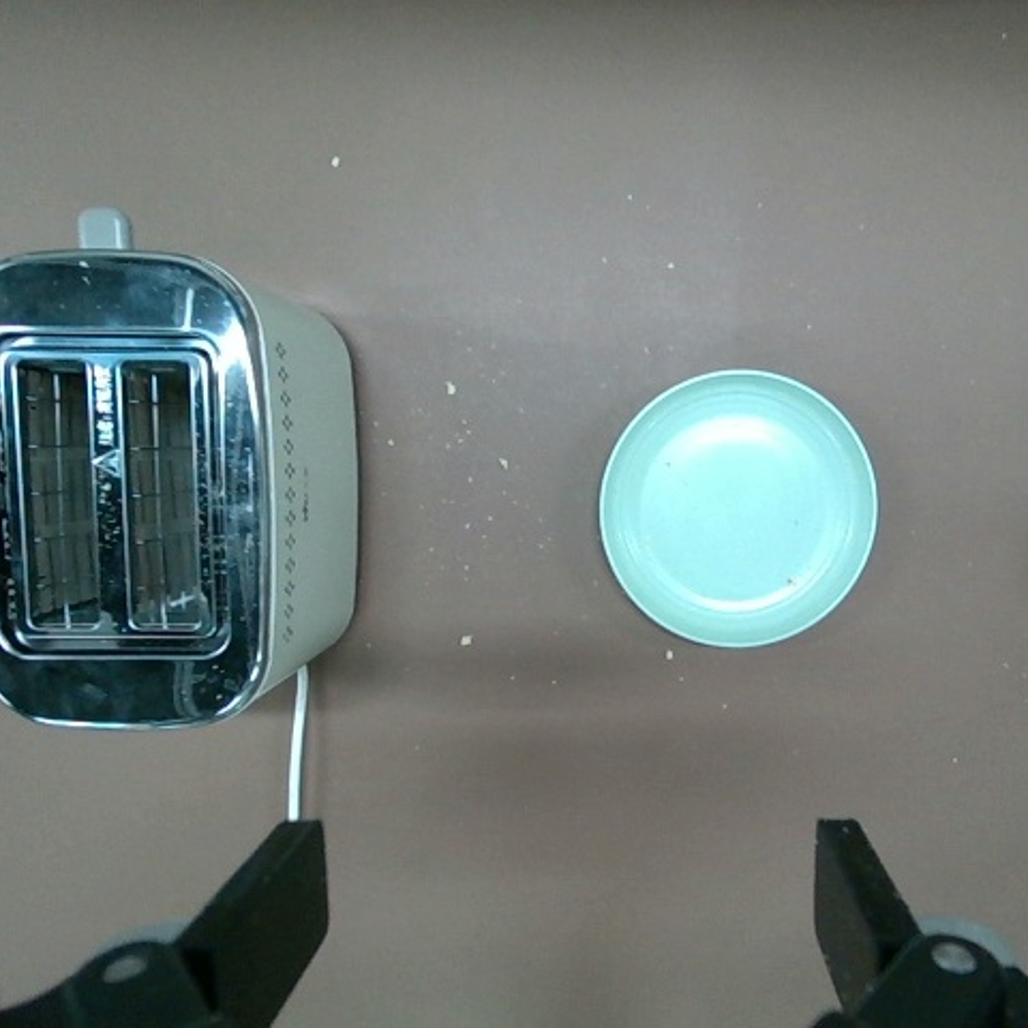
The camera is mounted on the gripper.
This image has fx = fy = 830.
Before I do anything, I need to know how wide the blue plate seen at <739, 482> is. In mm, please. 199 mm
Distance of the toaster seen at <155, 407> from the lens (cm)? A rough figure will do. 44 cm
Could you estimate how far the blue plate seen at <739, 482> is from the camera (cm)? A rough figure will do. 61 cm
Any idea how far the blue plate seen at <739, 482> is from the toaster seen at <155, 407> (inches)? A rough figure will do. 15 in
